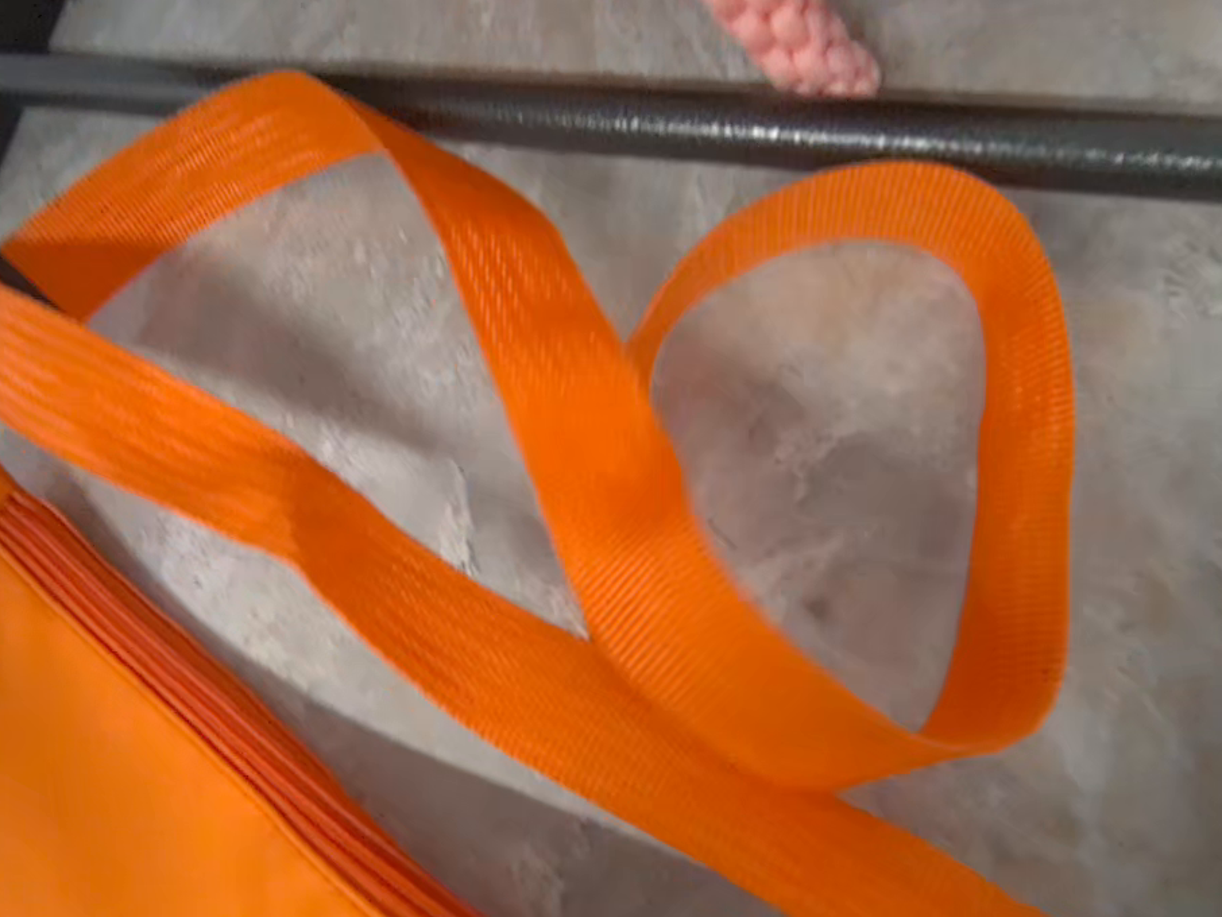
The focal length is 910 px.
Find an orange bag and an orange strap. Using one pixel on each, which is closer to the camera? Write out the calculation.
Orange bag: at (91, 897), depth ≈ 19.5 cm
Orange strap: at (675, 716), depth ≈ 15.3 cm
Compare the depths: 15.3 < 19.5
Closer: orange strap
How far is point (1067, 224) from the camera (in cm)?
17.8
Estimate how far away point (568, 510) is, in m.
0.16
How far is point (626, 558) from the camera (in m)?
0.16
